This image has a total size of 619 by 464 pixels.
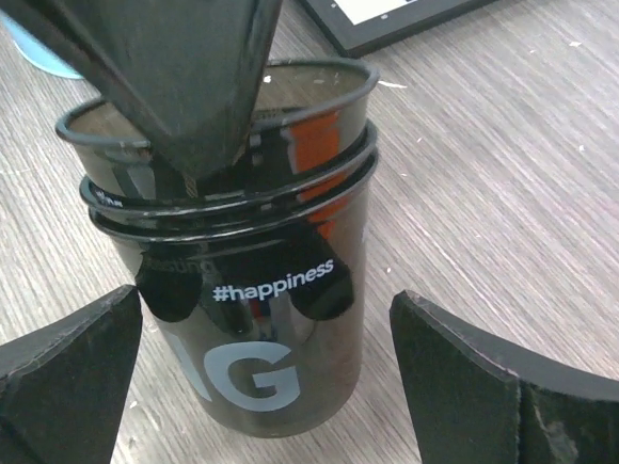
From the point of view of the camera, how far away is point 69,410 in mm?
94

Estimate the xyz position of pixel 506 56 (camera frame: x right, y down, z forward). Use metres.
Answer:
(0.117, -0.105, 0.287)

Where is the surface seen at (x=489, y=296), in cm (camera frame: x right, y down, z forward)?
(8.5, 3.1, 22.5)

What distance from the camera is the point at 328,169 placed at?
4.20 inches

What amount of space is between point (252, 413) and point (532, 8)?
0.987 ft

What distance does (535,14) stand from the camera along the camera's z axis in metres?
0.30

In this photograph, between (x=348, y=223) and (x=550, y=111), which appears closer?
(x=348, y=223)

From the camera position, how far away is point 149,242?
103mm

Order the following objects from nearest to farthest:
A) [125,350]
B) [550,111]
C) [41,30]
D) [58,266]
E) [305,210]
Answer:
1. [41,30]
2. [305,210]
3. [125,350]
4. [58,266]
5. [550,111]

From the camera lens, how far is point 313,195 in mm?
107

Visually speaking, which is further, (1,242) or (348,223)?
(1,242)

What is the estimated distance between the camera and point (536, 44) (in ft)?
0.96

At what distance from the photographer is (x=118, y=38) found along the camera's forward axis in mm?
69

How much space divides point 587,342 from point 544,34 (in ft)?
0.62

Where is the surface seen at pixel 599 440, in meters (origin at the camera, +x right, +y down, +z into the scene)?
(0.035, 0.025, 0.058)

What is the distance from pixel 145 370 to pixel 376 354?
0.10m

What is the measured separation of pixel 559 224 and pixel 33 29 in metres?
0.25

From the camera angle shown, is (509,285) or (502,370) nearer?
(502,370)

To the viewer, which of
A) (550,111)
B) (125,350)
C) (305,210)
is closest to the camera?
(305,210)

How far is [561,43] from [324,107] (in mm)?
262

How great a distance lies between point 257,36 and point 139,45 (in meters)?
0.02

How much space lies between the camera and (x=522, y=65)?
0.935ft

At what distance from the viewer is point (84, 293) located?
0.685ft
